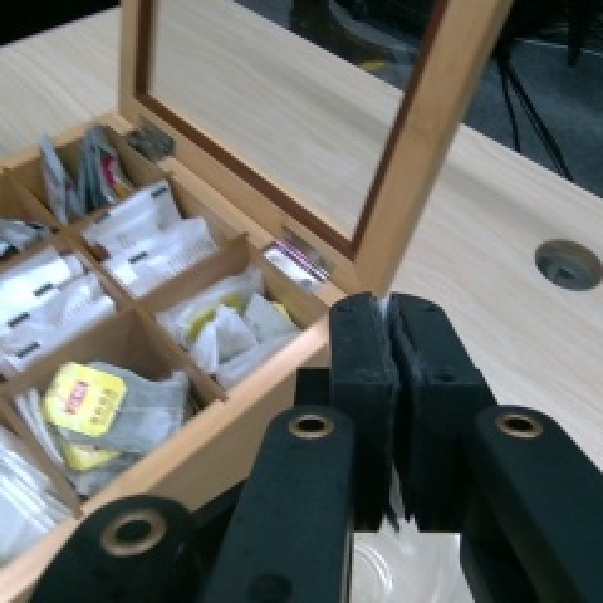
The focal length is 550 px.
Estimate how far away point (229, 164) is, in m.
0.31
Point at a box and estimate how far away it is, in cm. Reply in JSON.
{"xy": [310, 219], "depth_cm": 28.2}
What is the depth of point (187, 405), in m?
0.25
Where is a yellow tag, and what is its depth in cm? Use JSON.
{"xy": [84, 395], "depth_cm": 24.6}
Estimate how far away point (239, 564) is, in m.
0.05
